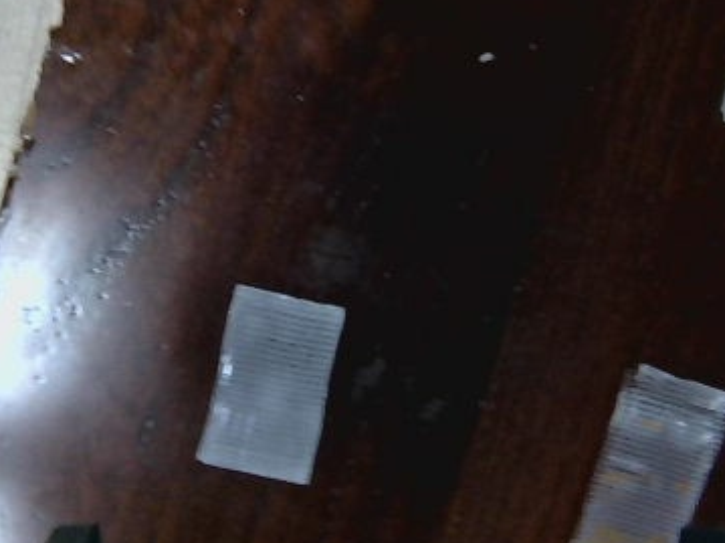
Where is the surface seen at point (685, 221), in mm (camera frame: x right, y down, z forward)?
(93, -15, 277)

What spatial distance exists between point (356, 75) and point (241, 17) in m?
0.04

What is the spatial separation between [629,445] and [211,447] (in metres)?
0.12

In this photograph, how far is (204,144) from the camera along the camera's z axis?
0.25 metres

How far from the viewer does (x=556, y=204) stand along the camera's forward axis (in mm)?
271

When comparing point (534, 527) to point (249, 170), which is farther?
point (534, 527)

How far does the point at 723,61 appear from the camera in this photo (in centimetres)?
27.4

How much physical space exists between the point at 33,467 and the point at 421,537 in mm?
113

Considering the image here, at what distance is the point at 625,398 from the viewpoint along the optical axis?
0.28 meters

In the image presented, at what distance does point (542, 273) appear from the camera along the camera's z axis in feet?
0.89

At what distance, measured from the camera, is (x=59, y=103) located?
0.25 meters

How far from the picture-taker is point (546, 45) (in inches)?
10.45

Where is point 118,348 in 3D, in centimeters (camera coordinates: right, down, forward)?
(-6.8, 2.1, 25.6)

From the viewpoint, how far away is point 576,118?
0.883ft

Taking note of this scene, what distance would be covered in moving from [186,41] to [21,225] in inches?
2.65

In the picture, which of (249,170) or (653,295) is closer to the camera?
(249,170)

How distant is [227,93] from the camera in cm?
25.4

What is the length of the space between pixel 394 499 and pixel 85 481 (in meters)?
0.09

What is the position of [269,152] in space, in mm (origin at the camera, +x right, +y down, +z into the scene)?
(-26, -33, 257)

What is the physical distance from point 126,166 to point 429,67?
0.289ft
